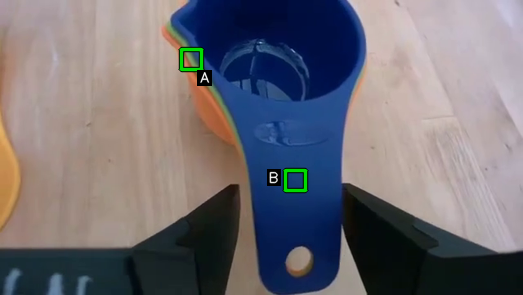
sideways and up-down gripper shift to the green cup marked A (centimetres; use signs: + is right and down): [-3.6, -5.2]
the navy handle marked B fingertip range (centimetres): 2.3
